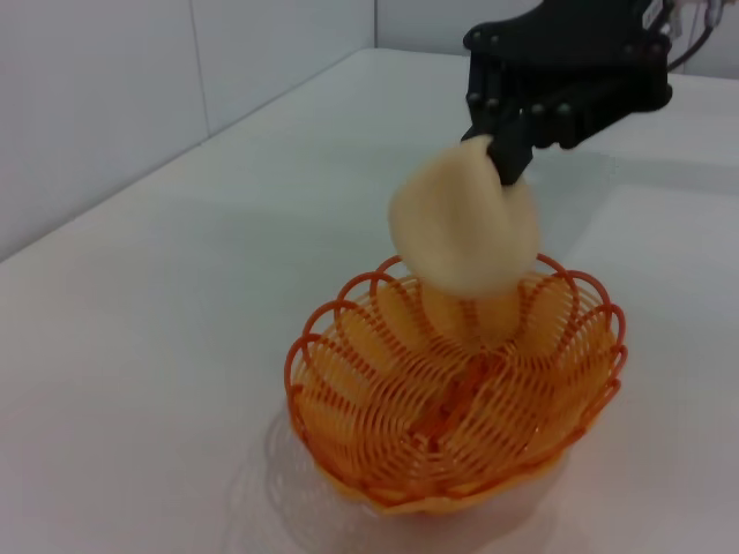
(1) Given the spot at pixel column 637, row 245 and the spot at pixel column 286, row 493, return the one farther from the camera.
Solution: the spot at pixel column 637, row 245
(2) which is nearer, the spot at pixel column 368, row 502 or the spot at pixel column 281, row 345
Solution: the spot at pixel column 368, row 502
(3) Determine the additional camera distance of the spot at pixel column 546, row 344 over the spot at pixel column 299, row 491.
Solution: 0.056 m
(4) Checking: how far is the spot at pixel column 281, row 345 from the spot at pixel column 637, row 245?
Solution: 0.257 m
(5) For this image, determine the depth of the spot at pixel column 152, row 150.
Solution: 0.568 m
(6) How far is it from the spot at pixel column 546, row 344 over to the spot at pixel column 286, row 493?
Solution: 0.149 m
